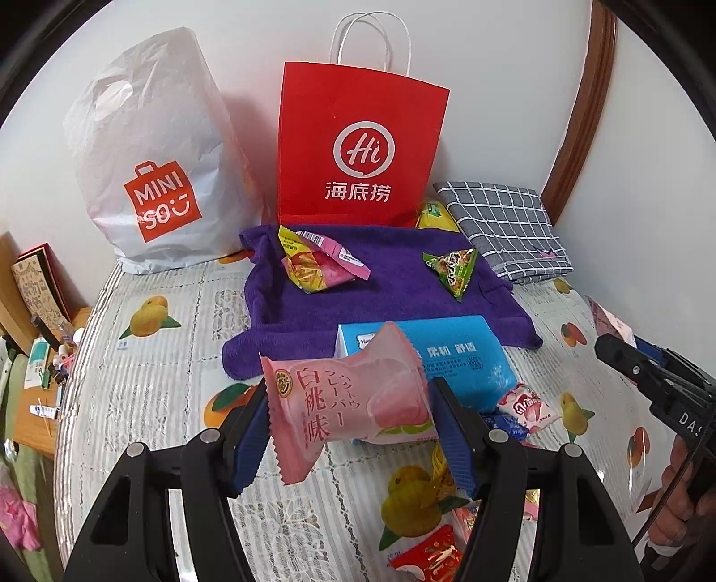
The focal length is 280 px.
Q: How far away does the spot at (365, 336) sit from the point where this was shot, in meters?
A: about 0.224 m
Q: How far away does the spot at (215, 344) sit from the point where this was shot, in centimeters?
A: about 26.1 cm
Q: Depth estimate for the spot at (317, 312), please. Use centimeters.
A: about 31.0 cm
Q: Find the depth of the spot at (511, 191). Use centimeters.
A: about 51.1 cm
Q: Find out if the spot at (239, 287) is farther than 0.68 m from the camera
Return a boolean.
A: false
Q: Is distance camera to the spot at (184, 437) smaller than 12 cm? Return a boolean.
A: false
